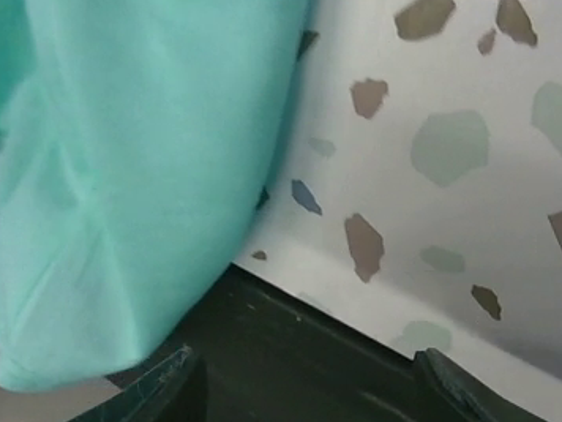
Question: Give me the depth of the surface at (542,147). Give it in cm.
Answer: 12.3

Question: What's the z-distance of the surface at (247,408) from the camera in cm?
Answer: 23.5

Question: Determine whether the surface at (218,38) or the surface at (149,203) is closer to the camera.
Answer: surface at (218,38)

Question: What depth does the camera see the surface at (206,342) at in cm?
Answer: 23.4

